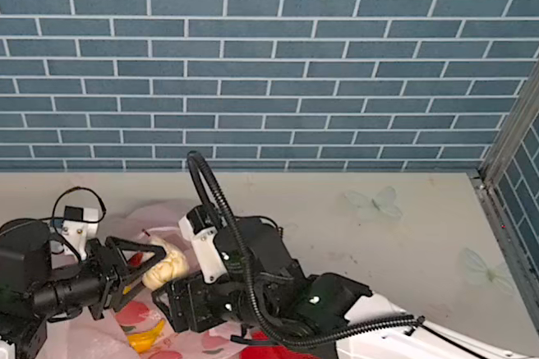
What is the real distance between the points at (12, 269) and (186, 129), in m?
0.620
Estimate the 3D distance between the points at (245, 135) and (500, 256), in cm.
52.9
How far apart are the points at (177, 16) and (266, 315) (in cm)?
58.8
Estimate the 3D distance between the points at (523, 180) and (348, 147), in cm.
33.8
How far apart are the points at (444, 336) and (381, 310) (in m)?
0.061
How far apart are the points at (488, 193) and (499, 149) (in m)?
0.099
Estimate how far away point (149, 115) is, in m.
1.171
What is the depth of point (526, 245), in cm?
117.2
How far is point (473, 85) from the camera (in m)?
1.117
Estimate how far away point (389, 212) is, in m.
1.184
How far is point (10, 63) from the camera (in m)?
1.071
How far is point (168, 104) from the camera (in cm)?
114.4
